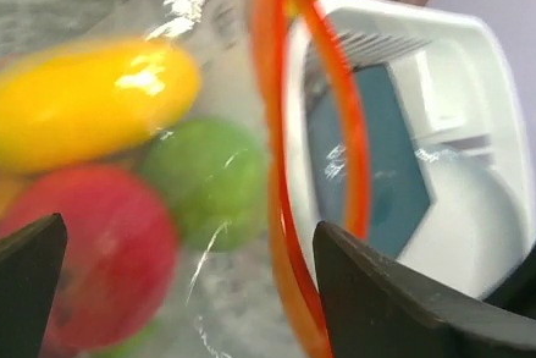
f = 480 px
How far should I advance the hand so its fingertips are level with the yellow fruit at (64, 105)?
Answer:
60 millimetres
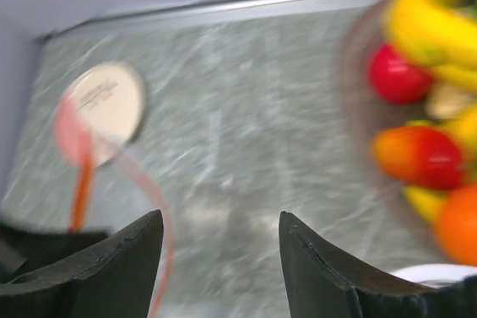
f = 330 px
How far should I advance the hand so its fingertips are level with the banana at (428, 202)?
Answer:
110 millimetres
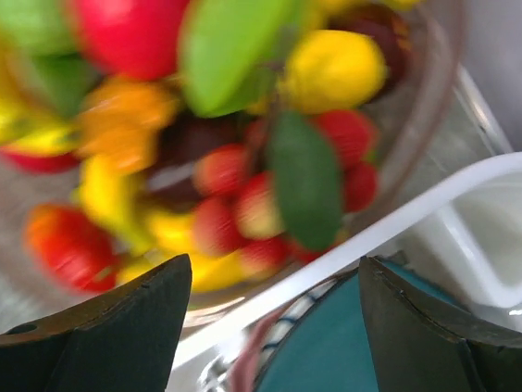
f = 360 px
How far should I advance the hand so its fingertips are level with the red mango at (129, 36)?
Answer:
130 millimetres
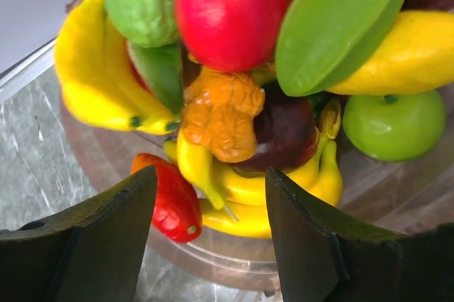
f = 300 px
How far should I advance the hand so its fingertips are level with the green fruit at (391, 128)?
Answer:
76 millimetres
